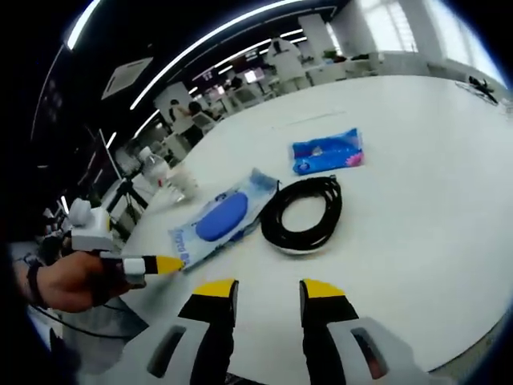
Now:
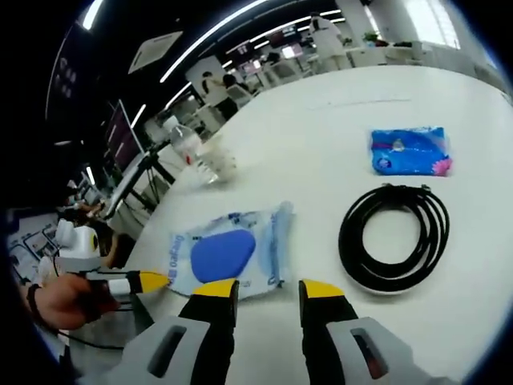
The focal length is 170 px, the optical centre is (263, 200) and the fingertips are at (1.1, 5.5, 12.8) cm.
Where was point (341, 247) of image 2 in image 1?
[264, 227]
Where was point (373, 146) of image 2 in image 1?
[295, 155]
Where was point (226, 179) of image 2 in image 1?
[190, 197]
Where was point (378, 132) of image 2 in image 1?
[298, 144]
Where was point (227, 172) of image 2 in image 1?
[190, 191]
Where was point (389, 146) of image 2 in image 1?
[308, 153]
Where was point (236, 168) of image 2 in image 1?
[198, 188]
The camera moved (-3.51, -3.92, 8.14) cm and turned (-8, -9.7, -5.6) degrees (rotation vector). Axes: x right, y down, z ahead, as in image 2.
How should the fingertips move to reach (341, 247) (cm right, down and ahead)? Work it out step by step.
Same point in image 1: (264, 227)
Lens distortion: too large to triangulate
Depth ≈ 14.0 cm
Right of the camera ≈ 7.2 cm
Down from the camera ≈ 4.3 cm
Offset = (right, down, depth) − fingertips = (7.2, 4.3, 14.0) − (1.1, 5.5, 12.8) = (6.1, -1.2, 1.2) cm
Would closing now pinch that exact spot? no
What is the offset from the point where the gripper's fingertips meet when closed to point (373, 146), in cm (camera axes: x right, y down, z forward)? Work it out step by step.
Same point in image 1: (295, 155)
Lens distortion: too large to triangulate
Depth ≈ 19.1 cm
Right of the camera ≈ 15.3 cm
Down from the camera ≈ -7.5 cm
Offset = (right, down, depth) − fingertips = (15.3, -7.5, 19.1) − (1.1, 5.5, 12.8) = (14.2, -13.0, 6.3) cm
Would closing now pinch that exact spot? no
